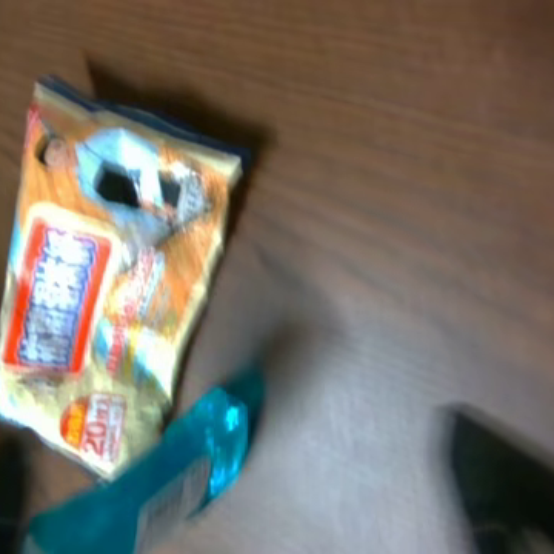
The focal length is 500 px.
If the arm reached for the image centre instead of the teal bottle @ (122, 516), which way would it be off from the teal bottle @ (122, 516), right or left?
right

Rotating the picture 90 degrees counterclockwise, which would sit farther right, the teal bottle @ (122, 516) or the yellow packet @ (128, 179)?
the teal bottle

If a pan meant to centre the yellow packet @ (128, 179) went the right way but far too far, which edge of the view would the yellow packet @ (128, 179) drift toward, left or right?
right

